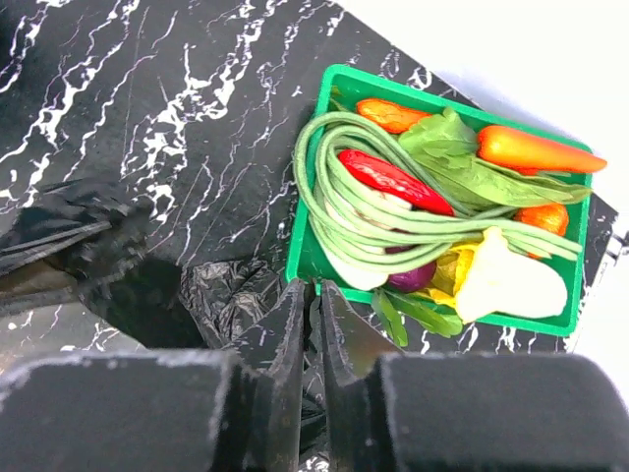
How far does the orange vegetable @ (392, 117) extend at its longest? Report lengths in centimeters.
6.9 centimeters
